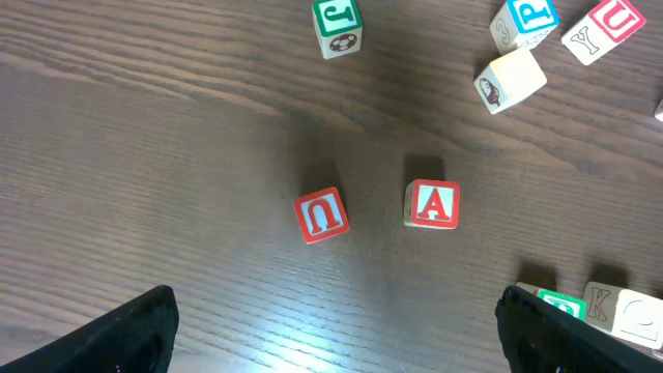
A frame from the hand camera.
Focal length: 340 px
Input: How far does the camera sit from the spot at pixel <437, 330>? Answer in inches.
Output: 9 in.
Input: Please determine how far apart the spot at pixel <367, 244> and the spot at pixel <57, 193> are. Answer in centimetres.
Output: 24 cm.
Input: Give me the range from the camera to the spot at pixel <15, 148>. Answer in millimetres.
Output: 260 mm.
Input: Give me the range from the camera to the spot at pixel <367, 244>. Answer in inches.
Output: 10 in.
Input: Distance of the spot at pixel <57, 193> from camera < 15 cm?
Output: No.
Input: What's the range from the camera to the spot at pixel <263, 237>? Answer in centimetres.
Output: 25 cm.
